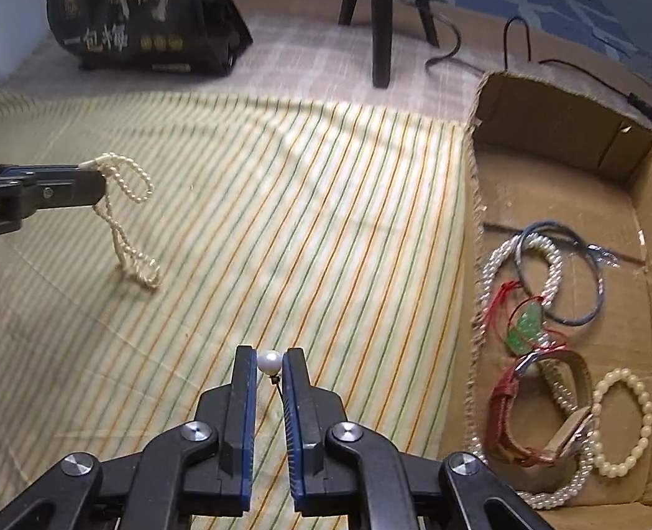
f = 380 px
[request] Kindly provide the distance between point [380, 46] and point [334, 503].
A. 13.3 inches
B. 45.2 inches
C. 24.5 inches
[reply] A
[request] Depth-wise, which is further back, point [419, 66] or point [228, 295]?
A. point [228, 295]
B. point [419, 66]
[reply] B
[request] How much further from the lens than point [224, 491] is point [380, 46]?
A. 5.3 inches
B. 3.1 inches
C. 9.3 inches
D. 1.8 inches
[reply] C
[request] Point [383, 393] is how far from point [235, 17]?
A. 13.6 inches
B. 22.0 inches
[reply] A
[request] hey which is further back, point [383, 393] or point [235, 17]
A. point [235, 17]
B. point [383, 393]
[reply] A
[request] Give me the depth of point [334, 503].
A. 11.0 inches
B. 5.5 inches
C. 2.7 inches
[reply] C
